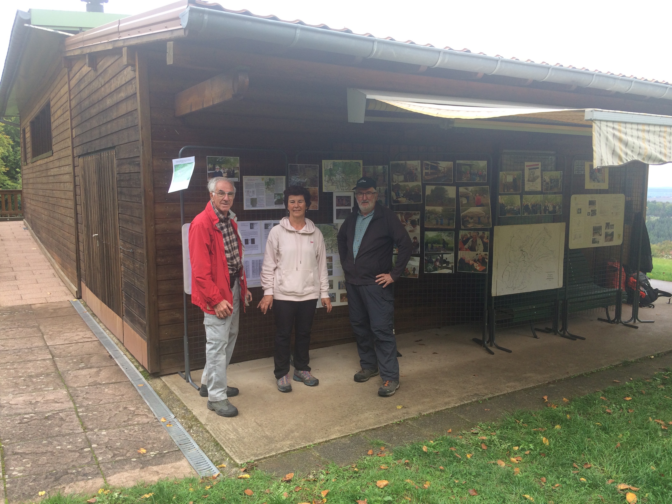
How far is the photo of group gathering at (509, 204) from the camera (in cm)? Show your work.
Opposite edges: (498, 205), (520, 205)
Physical span: about 26.0 cm
Span in pixels = 520 - 498 = 22 px
Focal length: about 550 px
Distance from the camera = focal length * physical span / span in pixels = 550 * 26.0 / 22 = 650.0 cm
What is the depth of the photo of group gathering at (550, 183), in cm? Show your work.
Opposite edges: (552, 171), (552, 191)
Physical span: about 25.1 cm
Span in pixels = 191 - 171 = 20 px
Distance from the camera = focal length * physical span / span in pixels = 550 * 25.1 / 20 = 690.2 cm
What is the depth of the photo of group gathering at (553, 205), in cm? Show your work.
Opposite edges: (552, 194), (552, 214)
Physical span: about 24.9 cm
Span in pixels = 214 - 194 = 20 px
Distance from the camera = focal length * physical span / span in pixels = 550 * 24.9 / 20 = 684.8 cm
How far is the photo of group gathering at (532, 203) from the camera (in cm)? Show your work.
Opposite edges: (532, 194), (532, 215)
Physical span: about 25.1 cm
Span in pixels = 215 - 194 = 21 px
Distance from the camera = focal length * physical span / span in pixels = 550 * 25.1 / 21 = 657.4 cm
